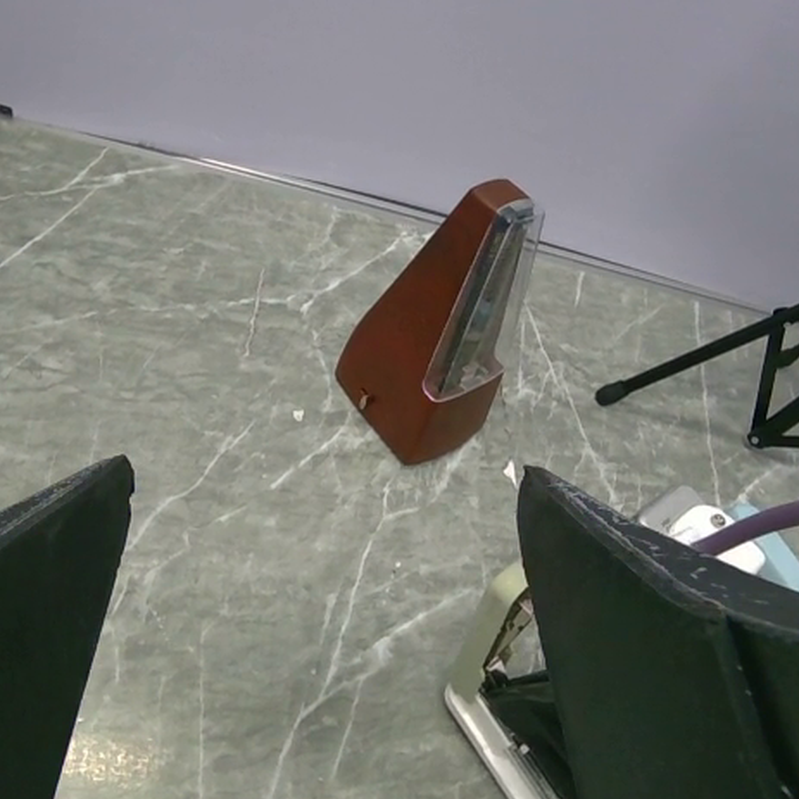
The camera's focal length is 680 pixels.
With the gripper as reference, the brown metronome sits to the right.
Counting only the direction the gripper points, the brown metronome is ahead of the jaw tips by 0.237 metres.
